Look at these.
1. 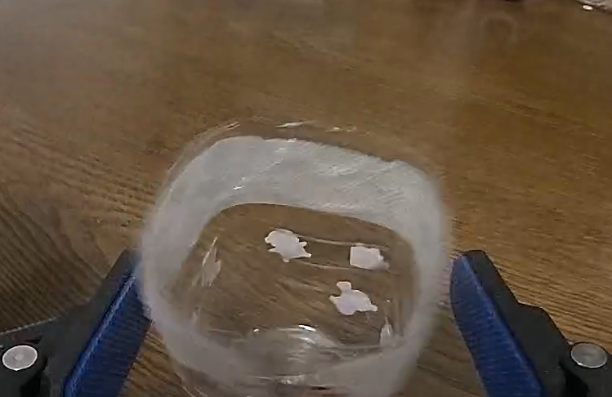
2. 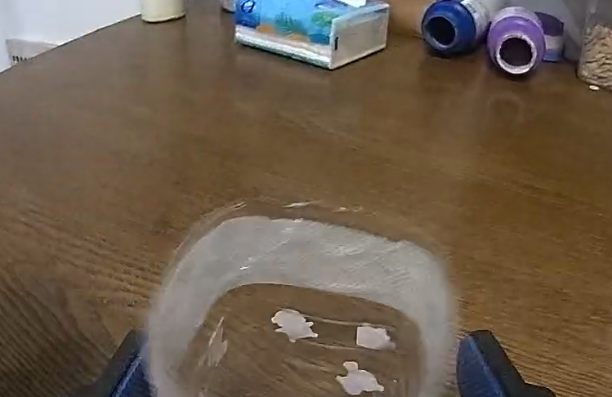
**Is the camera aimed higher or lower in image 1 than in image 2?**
Lower

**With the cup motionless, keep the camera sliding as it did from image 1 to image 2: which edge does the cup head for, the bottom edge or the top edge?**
The bottom edge

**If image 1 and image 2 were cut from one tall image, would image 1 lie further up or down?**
Down

